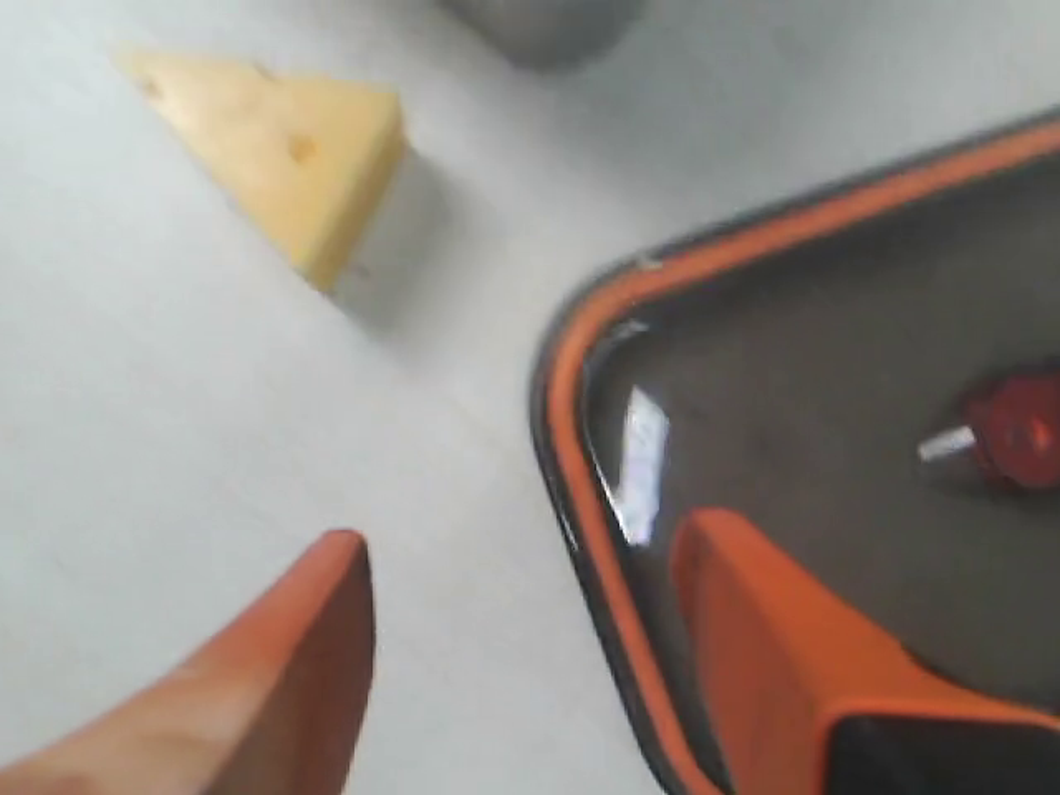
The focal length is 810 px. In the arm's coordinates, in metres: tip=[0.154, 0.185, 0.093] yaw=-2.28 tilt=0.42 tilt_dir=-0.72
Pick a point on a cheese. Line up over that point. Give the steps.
Cheese: at (307, 149)
Where the gripper would land: (522, 509)
Offset right in the picture: about -0.054 m
Offset up in the picture: about 0.088 m
Picture right, in the arm's axes = (cos(yaw), sin(yaw)) = (cos(-2.28), sin(-2.28)) = (-0.651, -0.759)
Picture up, in the arm's axes = (-sin(yaw), cos(yaw)) = (0.759, -0.651)
Move = offset right * picture right + offset up * picture up = -0.054 * (-0.651, -0.759) + 0.088 * (0.759, -0.651) = (0.102, -0.016) m
Target = tip + move = (0.154, 0.185) + (0.102, -0.016) = (0.256, 0.169) m
Distance to move = sqrt(0.102^2 + (-0.016)^2) = 0.103 m
Lined up already (within 0.02 m)? 0.103 >= 0.02, so no
